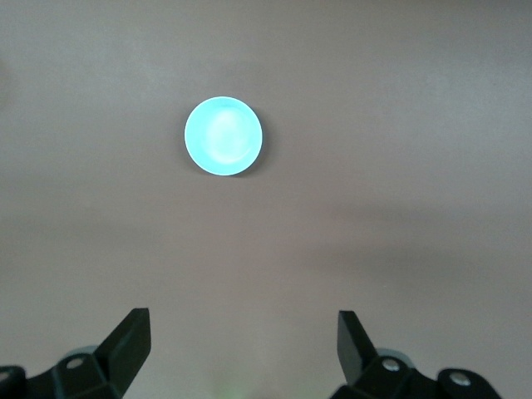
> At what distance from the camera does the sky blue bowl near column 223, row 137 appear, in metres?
0.536 m
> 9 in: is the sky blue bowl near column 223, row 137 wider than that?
no
